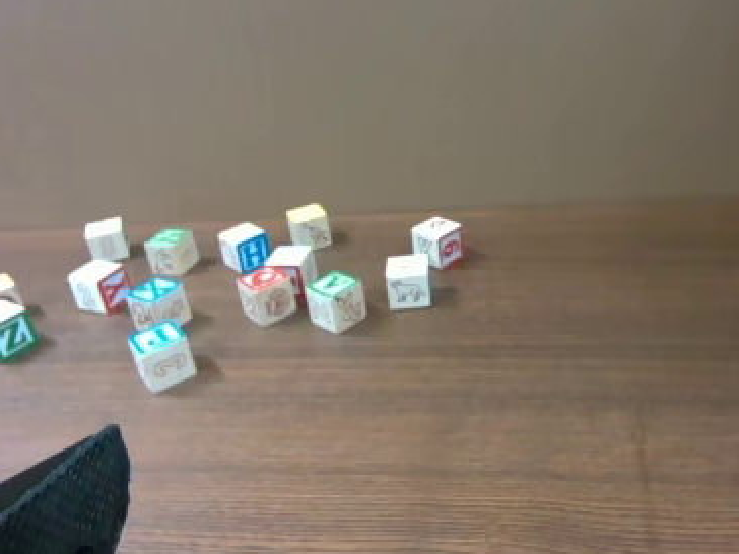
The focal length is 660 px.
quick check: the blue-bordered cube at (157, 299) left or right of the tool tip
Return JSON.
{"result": "left"}
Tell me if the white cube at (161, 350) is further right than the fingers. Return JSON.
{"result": false}
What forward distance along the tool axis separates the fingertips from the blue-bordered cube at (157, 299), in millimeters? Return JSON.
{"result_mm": 328}
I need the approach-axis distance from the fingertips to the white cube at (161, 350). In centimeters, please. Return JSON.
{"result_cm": 26.8}
